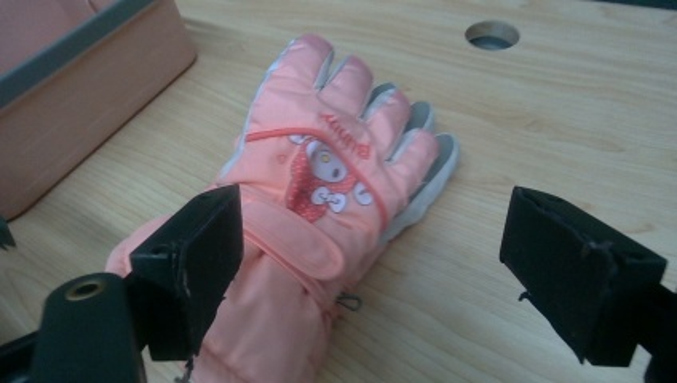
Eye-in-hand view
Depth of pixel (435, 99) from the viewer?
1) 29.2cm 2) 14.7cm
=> 1
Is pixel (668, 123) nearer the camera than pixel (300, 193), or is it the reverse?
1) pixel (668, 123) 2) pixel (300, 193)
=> 2
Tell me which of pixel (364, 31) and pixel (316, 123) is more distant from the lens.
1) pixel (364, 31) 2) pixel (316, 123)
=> 1
